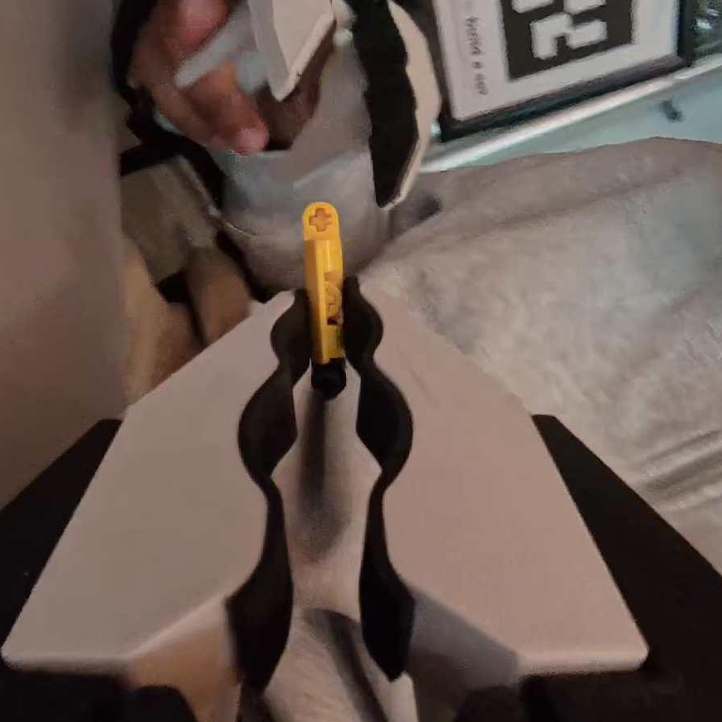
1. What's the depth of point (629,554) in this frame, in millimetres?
77 mm.
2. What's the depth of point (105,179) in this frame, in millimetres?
230 mm.
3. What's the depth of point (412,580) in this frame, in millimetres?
72 mm.
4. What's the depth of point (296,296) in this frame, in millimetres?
127 mm.
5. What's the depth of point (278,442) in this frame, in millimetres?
102 mm.
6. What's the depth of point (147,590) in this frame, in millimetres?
70 mm.
